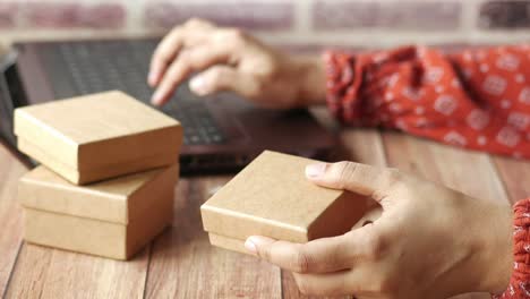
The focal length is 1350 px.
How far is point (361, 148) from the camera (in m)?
1.082
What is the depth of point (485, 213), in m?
0.852
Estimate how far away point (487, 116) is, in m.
1.084
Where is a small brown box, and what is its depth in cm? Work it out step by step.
Position in the image: (278, 205)
Opposite edges: (201, 207), (373, 201)
Apparent size = √((373 − 201)² + (207 − 201)²) = 172 px
Actual size ≈ 10.5 cm
Distance from the camera = focal length × actual size / apparent size = 1350 × 10.5 / 172 = 82.4 cm
